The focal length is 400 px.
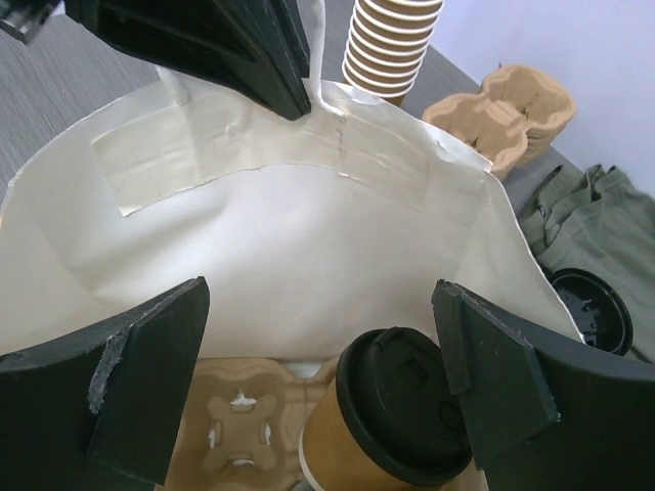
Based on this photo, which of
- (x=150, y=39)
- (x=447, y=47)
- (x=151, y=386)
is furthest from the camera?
(x=447, y=47)

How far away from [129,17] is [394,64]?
335 mm

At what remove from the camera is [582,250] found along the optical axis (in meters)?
0.45

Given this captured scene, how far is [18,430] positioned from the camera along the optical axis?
62 millimetres

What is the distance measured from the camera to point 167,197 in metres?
0.20

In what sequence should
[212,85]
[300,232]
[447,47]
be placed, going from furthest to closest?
[447,47]
[300,232]
[212,85]

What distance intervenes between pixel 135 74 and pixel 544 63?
566 mm

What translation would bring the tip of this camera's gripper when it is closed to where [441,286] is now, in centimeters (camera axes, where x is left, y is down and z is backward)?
(-4.5, -0.2, -0.1)

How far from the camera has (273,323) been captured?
288mm

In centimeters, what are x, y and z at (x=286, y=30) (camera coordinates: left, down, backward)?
(1.5, -7.4, -13.7)

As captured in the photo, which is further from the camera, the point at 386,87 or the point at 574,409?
the point at 386,87

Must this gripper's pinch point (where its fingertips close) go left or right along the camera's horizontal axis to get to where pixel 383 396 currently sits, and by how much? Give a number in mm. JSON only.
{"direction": "right", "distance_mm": 29}

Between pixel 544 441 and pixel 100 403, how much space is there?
0.09 metres

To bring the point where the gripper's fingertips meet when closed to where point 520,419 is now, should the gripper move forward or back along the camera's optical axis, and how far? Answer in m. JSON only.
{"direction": "back", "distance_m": 0.061}

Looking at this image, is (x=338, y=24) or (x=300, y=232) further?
(x=338, y=24)

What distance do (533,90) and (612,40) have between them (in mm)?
102

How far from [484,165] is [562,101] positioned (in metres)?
0.42

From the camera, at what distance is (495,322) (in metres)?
0.10

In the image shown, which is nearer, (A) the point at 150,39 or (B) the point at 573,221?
(A) the point at 150,39

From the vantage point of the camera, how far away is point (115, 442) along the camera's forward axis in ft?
0.29

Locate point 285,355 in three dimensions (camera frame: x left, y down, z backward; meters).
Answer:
(0.034, 0.086, -0.311)

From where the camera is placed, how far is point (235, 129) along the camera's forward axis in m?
0.18

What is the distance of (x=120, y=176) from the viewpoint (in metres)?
0.18

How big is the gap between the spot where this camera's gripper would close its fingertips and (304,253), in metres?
0.10

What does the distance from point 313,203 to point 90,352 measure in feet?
0.49

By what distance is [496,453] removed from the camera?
0.10 metres

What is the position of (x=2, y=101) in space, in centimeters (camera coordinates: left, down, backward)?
(39.9, -17.5, -48.5)
